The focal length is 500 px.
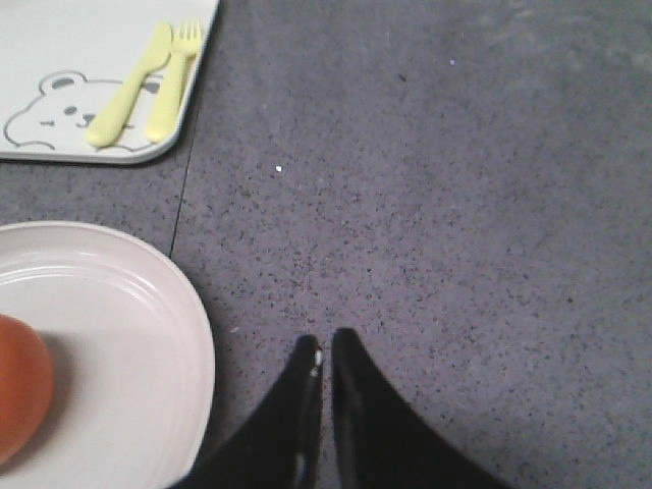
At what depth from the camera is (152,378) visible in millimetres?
258

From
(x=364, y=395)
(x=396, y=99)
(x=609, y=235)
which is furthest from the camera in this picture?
(x=396, y=99)

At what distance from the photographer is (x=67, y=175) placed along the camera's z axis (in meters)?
0.345

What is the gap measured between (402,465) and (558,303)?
0.266m

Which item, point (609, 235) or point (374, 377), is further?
point (609, 235)

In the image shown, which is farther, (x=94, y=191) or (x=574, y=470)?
(x=94, y=191)

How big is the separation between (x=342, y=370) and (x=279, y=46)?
415 mm

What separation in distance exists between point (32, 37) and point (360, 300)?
376 mm

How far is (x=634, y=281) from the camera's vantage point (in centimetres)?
31.0

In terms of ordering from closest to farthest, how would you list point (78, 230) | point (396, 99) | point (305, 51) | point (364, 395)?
point (364, 395) < point (78, 230) < point (396, 99) < point (305, 51)

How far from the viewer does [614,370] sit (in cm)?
27.2

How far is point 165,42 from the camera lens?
43.8 cm

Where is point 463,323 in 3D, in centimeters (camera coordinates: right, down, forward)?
(8.0, 5.2, 28.6)

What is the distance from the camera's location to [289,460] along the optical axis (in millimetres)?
67

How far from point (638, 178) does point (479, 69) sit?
16.0 cm

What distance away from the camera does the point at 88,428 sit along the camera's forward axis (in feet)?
0.797

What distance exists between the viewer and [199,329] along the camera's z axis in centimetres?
25.2

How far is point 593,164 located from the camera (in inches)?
14.74

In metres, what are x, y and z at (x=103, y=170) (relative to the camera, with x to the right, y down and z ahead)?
(-0.151, -0.043, 0.349)

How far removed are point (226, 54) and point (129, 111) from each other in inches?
4.36

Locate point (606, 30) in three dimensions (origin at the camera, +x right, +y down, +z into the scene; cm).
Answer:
(28.1, -20.0, 50.0)

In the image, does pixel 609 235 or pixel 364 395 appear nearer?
pixel 364 395

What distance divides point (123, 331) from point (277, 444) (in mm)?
228
